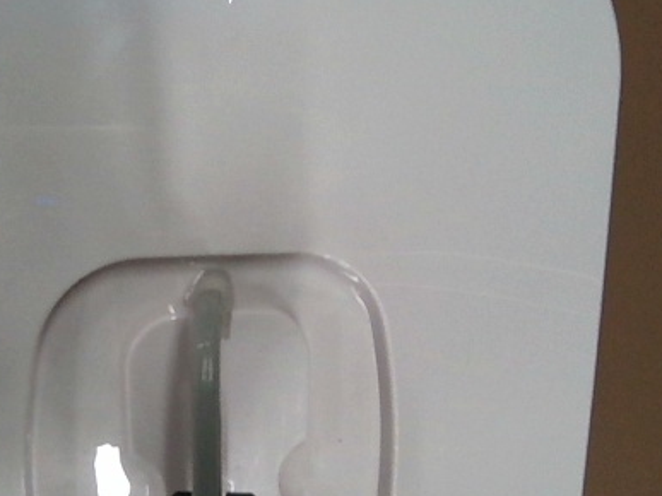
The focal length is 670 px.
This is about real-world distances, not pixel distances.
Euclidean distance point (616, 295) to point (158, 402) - 0.317 meters
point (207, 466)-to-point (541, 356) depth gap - 0.068 meters
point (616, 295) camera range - 0.410 meters
